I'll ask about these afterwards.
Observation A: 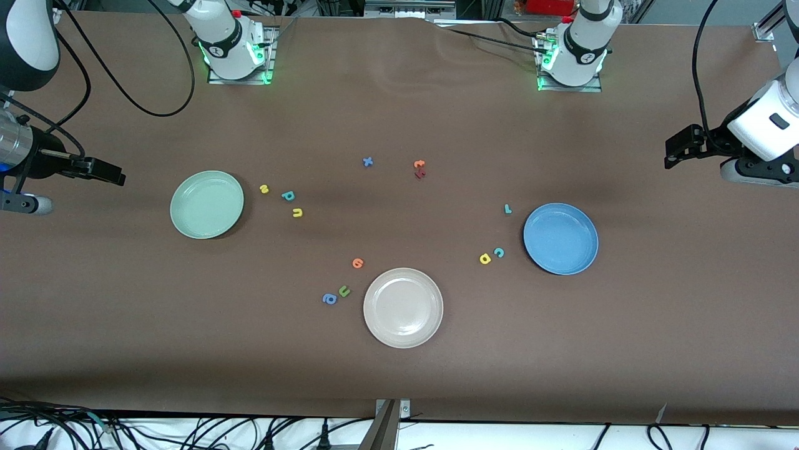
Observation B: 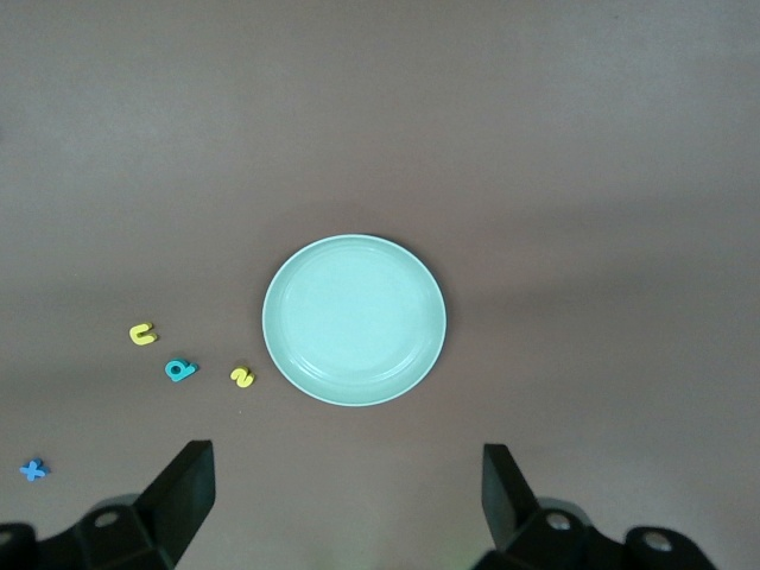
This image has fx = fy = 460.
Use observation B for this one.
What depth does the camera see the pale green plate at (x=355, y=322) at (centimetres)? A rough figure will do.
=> approx. 52 cm
